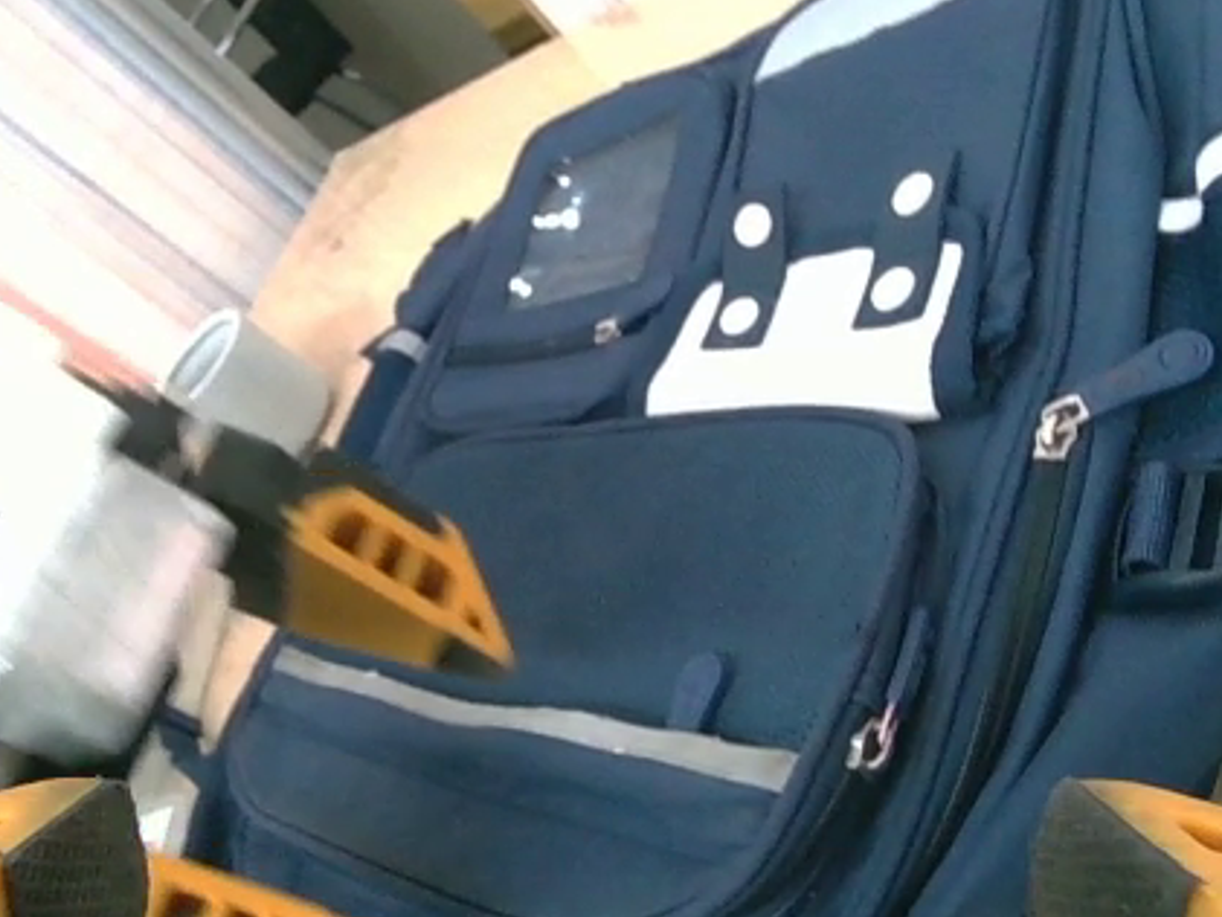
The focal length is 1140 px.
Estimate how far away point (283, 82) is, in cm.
285.4
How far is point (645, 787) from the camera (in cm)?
25.3
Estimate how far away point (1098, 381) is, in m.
0.26
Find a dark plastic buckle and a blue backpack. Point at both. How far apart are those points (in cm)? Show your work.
Dark plastic buckle: pixel (1200, 529), depth ≈ 22.9 cm
Blue backpack: pixel (869, 399), depth ≈ 28.9 cm
Offset in the image plane ≈ 6.0 cm
Depth offset = 28.9 − 22.9 = 6.0 cm
Total distance = √(offset in the image plane² + depth offset²) = √(6.0² + 6.0²) = 8.5 cm
